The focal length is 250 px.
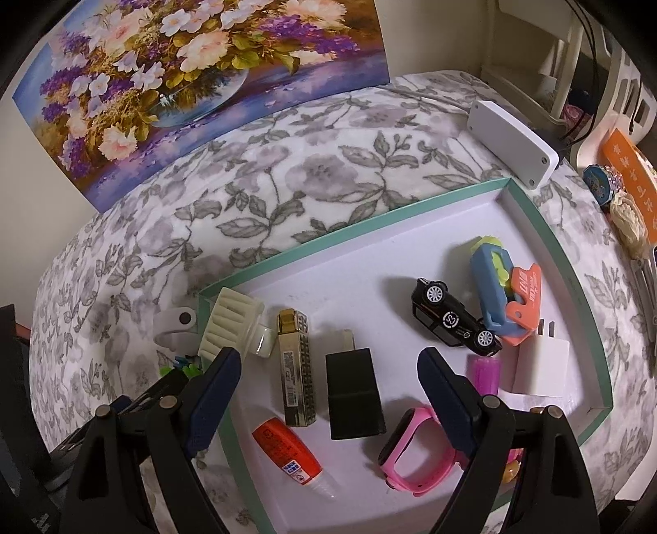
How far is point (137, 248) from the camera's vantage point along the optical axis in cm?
25.1

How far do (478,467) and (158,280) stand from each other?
0.300 metres

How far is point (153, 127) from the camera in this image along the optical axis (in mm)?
263

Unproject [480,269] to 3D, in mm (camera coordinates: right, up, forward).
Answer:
(104, 9, 148)

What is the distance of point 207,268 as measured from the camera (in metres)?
0.223

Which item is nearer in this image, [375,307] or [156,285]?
[375,307]

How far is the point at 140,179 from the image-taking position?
12.79 inches

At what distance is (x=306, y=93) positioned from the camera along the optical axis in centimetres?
29.0

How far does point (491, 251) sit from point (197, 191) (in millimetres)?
320

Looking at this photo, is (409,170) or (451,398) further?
(409,170)

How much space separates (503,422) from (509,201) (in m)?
0.204

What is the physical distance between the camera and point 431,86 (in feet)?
0.908

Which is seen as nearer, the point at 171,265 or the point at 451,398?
the point at 451,398

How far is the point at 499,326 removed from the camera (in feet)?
0.399

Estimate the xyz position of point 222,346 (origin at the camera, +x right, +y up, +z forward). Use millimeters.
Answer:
(-65, -40, 144)

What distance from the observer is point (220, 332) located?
0.483 ft

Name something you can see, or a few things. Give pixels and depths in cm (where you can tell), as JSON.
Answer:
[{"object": "blue-orange cutter", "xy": [499, 294], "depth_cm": 12.7}, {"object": "cream vent clip", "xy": [236, 323], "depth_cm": 14.8}, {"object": "flower painting", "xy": [197, 78]}, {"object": "black charger", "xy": [354, 394], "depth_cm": 12.6}, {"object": "red glue tube", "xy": [290, 452], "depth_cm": 13.6}, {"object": "teal-rimmed white tray", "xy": [349, 236], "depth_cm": 18.4}]

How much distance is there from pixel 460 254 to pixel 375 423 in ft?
0.466
